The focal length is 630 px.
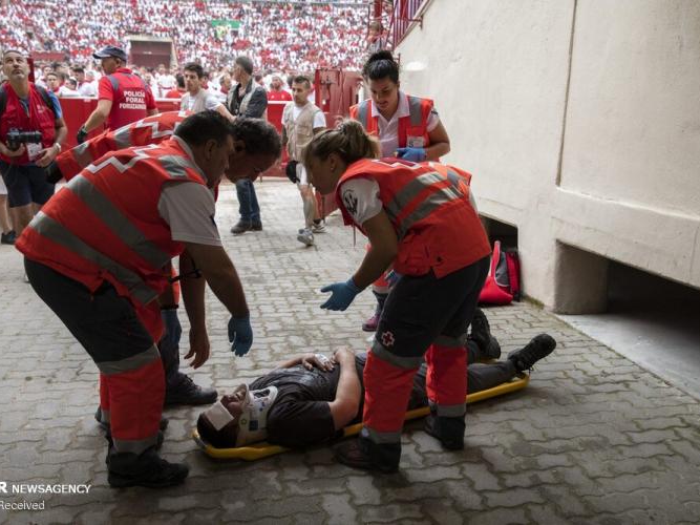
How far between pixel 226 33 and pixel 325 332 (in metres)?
29.9

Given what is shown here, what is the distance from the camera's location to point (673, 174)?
11.9 feet

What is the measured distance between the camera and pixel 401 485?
102 inches

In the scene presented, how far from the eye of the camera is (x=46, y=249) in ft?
7.26

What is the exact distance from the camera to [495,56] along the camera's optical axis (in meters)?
5.61

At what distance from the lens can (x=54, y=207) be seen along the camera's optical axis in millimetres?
2247

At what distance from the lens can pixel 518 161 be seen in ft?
17.2

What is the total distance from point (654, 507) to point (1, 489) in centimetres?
258

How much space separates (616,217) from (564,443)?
177 cm

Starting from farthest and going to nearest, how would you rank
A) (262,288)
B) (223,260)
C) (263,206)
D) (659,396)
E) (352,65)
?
(352,65) → (263,206) → (262,288) → (659,396) → (223,260)

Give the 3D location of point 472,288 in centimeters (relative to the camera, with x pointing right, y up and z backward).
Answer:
(52, -11, -264)

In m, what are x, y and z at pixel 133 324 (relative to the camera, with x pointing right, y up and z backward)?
(-0.81, -0.23, -2.33)

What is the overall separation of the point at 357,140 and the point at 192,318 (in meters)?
1.02

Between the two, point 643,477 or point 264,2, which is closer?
point 643,477

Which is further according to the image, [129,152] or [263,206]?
[263,206]

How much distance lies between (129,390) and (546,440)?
6.22ft

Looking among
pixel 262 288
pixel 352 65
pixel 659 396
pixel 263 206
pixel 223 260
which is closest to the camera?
pixel 223 260

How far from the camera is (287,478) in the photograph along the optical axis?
8.60 ft

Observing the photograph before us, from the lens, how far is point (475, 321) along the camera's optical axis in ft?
12.1

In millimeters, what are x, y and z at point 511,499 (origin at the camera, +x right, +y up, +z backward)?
(643, -943, -2504)

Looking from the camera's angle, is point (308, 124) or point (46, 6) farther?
point (46, 6)

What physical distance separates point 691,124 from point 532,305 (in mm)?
1982

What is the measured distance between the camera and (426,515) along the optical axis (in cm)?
240
